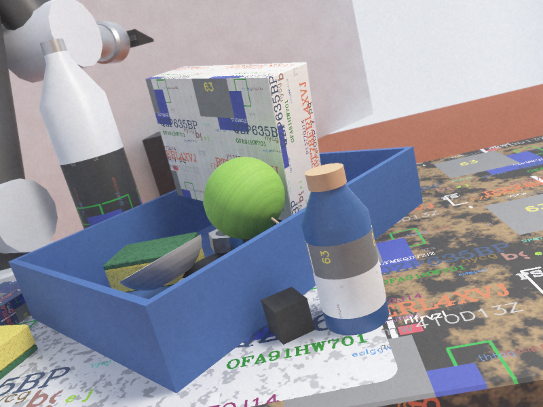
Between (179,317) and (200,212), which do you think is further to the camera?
(200,212)

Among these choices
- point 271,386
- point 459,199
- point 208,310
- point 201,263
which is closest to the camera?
point 271,386

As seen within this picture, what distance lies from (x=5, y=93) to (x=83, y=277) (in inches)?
11.64

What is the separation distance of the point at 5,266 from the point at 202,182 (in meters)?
0.308

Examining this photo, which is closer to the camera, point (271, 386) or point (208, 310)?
point (271, 386)

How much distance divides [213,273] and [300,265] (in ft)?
0.342

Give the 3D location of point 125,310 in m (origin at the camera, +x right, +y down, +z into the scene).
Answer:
(-0.112, 0.082, 0.374)

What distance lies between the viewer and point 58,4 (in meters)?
0.708

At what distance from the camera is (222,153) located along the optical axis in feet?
1.905

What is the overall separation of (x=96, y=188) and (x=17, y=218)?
121mm

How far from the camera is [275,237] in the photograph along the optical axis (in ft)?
1.437

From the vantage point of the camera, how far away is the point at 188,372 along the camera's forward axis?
1.227 ft

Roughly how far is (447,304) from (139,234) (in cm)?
42.6

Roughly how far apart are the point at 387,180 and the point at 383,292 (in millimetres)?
210

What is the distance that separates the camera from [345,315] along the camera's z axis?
37.8 centimetres

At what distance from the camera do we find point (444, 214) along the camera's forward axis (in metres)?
0.575

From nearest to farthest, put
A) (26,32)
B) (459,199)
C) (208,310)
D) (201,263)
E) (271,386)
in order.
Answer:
(271,386) → (208,310) → (201,263) → (459,199) → (26,32)

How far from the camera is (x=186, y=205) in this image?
722mm

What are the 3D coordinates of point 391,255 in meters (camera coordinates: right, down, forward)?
(0.124, 0.053, 0.503)

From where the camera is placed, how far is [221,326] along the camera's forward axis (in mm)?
396

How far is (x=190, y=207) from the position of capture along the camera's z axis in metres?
0.727

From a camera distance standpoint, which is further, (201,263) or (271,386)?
(201,263)

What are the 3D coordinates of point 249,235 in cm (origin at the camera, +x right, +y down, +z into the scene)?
(-2.2, 3.1, 48.2)
